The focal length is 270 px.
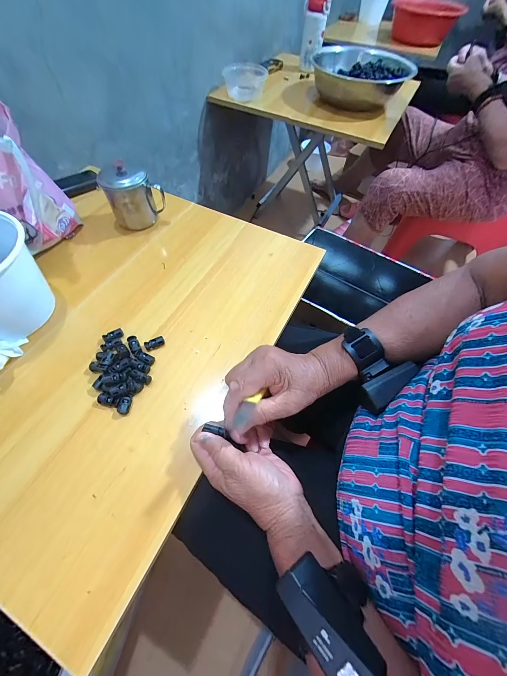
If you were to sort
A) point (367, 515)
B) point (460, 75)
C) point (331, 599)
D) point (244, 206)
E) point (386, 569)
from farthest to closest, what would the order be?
point (244, 206) → point (460, 75) → point (367, 515) → point (386, 569) → point (331, 599)

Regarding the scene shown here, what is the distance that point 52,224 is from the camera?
446 mm

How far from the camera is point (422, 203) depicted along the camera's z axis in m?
0.841

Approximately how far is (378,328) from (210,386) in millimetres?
220

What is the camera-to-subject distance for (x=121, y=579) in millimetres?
255

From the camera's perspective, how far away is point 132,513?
0.283 meters

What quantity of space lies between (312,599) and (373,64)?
51.95 inches

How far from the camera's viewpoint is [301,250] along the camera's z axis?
0.497 meters

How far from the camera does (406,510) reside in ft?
0.658

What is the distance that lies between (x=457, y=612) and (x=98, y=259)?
56.4 centimetres

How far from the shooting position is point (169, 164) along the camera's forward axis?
83.4 cm

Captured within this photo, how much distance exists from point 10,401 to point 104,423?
12.5cm

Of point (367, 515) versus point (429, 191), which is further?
point (429, 191)

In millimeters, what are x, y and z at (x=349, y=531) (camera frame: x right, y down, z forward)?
(88, 176, 242)

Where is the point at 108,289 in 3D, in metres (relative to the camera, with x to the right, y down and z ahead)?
(-0.236, -0.078, 0.431)

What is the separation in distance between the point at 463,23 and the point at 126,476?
8.260ft

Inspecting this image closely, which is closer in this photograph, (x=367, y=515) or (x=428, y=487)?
(x=428, y=487)

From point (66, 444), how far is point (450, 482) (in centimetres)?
36.9

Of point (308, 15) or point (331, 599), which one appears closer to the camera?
point (331, 599)

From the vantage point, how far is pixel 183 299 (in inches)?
16.78

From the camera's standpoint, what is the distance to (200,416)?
332mm

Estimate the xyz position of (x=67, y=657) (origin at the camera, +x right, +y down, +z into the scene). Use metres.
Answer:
(-0.159, 0.272, 0.226)

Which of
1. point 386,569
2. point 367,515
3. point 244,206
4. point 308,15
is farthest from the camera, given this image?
point 244,206
